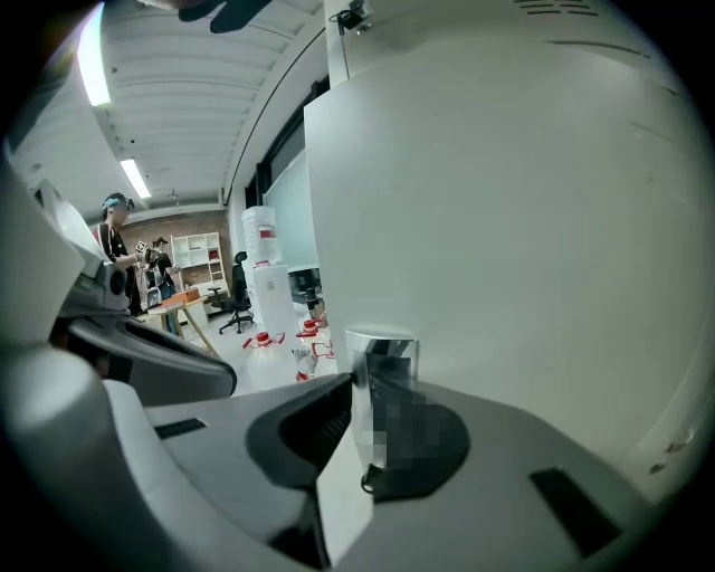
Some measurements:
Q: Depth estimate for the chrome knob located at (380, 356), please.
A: 0.10 metres
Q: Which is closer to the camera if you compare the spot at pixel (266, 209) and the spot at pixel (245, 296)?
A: the spot at pixel (266, 209)
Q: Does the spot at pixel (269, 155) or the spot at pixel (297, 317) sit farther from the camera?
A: the spot at pixel (269, 155)
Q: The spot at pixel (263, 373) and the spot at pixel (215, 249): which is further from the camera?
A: the spot at pixel (215, 249)
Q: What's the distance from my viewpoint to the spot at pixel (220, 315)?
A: 2.92 metres
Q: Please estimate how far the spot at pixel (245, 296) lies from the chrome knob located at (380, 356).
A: 2.78 metres
